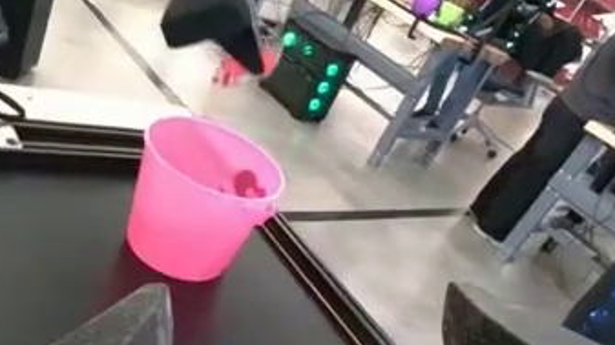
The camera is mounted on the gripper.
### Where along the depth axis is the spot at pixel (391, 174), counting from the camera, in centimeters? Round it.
368 cm

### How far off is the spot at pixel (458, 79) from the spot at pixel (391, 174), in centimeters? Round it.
78 cm

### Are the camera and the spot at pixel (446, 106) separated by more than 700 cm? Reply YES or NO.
NO

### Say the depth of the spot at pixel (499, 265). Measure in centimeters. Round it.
326 cm

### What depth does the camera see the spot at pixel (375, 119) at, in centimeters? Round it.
435 cm

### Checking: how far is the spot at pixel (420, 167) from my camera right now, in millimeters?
4044 mm

